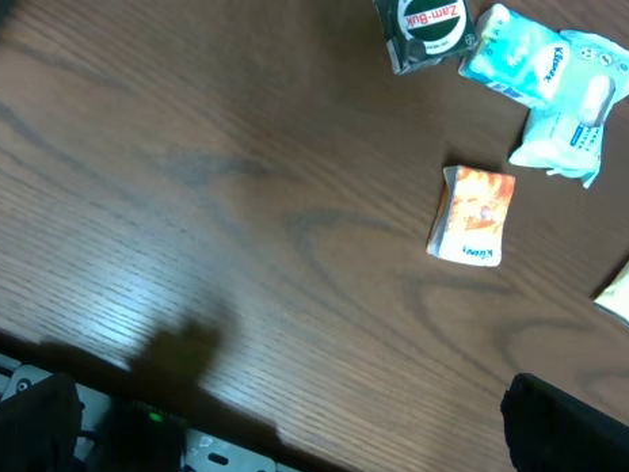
Q1. does the gripper need to shift left to line up with the dark green Zam-Buk box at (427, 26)
Options: Yes | No
A1. No

Q2. My hand camera: how far up or down to the dark green Zam-Buk box from my aim?
Options: 8 centimeters up | 8 centimeters down
A2. 8 centimeters up

Q3. Along the gripper's pointing direction, how far is the fingertip plane from the dark green Zam-Buk box?
Options: 4 centimeters | 8 centimeters | 15 centimeters | 30 centimeters
A3. 30 centimeters

